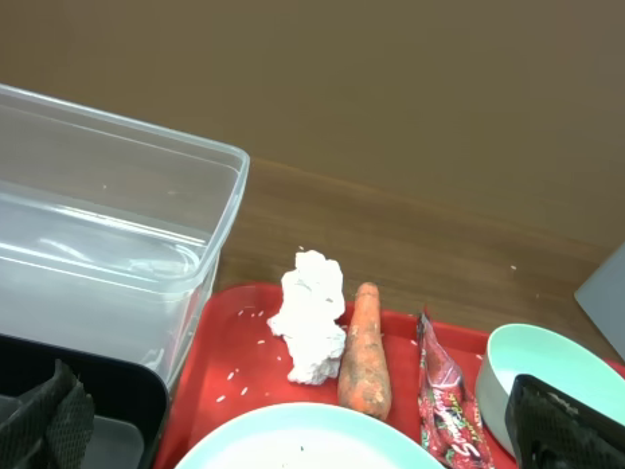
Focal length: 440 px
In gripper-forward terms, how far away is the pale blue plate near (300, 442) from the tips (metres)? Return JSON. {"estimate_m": 0.110}
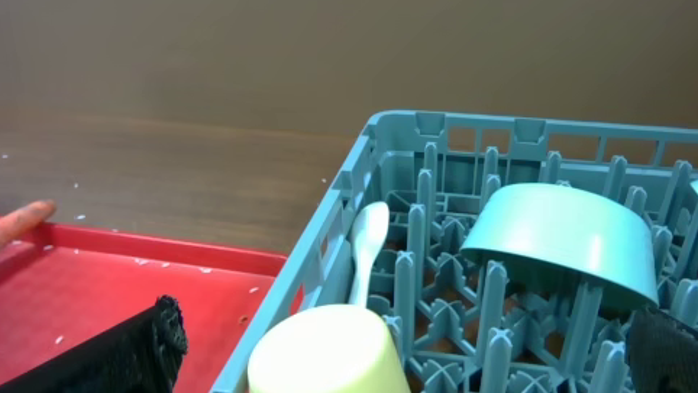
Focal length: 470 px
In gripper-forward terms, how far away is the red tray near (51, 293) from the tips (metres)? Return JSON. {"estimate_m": 0.211}
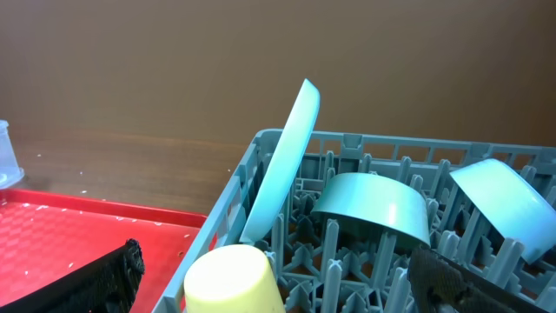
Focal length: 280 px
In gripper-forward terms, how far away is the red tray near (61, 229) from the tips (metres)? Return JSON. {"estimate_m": 0.227}
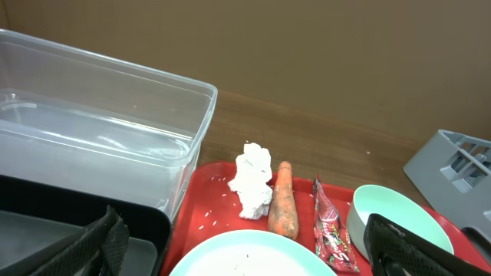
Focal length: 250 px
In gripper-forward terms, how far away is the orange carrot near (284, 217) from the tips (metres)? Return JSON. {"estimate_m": 0.141}
